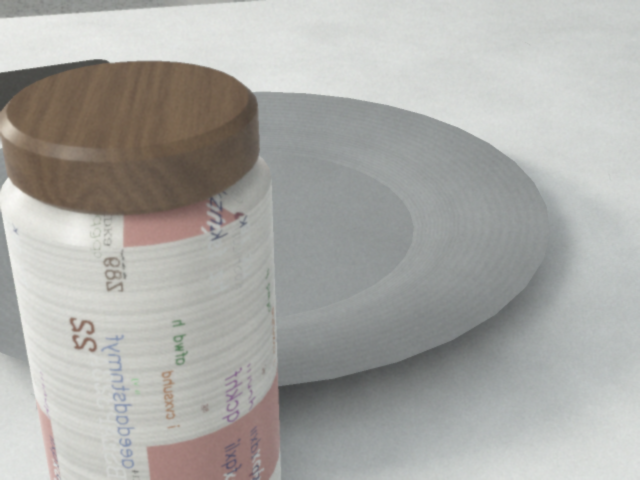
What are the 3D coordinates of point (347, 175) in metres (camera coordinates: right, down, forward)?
(0.012, -0.029, 0.454)

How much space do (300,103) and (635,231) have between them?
0.180 meters

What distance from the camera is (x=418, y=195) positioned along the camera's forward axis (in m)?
0.431

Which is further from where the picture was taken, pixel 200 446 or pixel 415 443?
pixel 415 443

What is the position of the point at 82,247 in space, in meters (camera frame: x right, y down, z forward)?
(-0.049, 0.002, 0.204)

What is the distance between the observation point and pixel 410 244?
398 mm

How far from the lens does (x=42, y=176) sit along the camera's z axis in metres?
0.203

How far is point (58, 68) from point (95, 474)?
1.242 feet

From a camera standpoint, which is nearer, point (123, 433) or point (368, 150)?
point (123, 433)

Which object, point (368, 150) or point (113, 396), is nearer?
point (113, 396)

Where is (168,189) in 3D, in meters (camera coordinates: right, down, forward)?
(-0.031, -0.010, 0.202)

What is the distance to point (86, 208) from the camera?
0.664 ft

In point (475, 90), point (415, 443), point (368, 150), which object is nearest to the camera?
point (415, 443)

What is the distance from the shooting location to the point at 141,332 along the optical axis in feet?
0.701

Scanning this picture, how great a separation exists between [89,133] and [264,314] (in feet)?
0.199

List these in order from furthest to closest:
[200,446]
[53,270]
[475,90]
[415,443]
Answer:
[475,90] > [415,443] > [200,446] > [53,270]

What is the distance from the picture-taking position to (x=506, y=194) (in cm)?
41.6

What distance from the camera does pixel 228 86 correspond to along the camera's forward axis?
8.95 inches

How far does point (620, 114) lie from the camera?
0.526m

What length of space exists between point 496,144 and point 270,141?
0.366 feet

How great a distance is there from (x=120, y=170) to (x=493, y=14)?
20.90 inches

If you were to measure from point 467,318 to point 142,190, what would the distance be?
161mm

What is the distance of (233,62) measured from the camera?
601mm
